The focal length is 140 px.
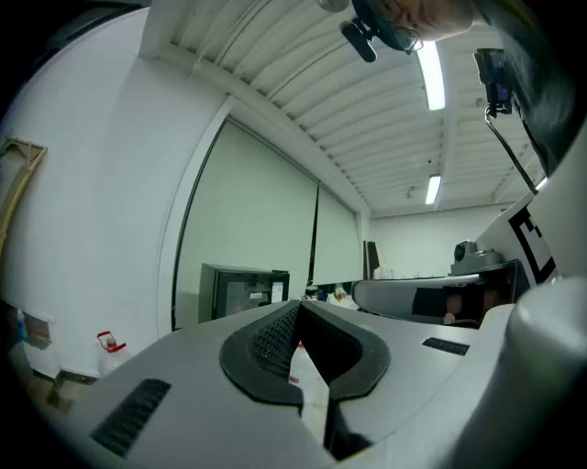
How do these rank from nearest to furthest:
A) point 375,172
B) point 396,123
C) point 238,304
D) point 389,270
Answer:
point 238,304 → point 396,123 → point 375,172 → point 389,270

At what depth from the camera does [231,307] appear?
54.0 centimetres

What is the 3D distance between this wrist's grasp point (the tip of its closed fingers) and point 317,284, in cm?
233.1

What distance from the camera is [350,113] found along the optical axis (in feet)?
4.622

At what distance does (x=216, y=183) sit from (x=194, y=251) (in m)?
0.658

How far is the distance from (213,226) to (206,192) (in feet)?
1.039

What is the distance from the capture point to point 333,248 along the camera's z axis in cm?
271.3

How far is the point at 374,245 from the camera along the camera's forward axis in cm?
367.6

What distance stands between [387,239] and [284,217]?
12.103 feet

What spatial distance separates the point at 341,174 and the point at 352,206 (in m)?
1.077

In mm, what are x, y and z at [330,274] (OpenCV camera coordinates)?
(668, 768, 2572)

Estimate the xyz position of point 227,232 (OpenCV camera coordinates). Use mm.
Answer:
(-651, -23, 1245)

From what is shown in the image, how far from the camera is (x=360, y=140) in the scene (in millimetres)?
1823

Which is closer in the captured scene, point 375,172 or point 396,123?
point 396,123

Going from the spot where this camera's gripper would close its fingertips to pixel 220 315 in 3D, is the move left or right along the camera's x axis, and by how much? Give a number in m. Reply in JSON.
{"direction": "left", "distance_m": 0.328}

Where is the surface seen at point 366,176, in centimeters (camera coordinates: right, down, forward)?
(149.1, -124.1, 262.6)

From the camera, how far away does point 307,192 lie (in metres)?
2.272

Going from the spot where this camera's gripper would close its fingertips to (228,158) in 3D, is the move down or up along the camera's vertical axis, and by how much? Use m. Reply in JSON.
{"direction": "up", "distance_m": 0.850}

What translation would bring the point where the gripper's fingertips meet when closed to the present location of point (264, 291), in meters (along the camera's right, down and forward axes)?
(-0.170, 0.242, 0.565)

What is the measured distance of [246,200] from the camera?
1413 mm

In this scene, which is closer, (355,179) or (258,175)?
(258,175)

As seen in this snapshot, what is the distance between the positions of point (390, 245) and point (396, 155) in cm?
282.8

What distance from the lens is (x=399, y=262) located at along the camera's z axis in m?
3.578

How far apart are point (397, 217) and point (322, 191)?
298.6cm

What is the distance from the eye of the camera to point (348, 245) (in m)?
3.289

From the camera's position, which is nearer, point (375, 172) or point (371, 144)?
point (371, 144)

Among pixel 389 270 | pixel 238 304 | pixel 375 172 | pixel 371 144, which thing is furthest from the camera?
pixel 389 270
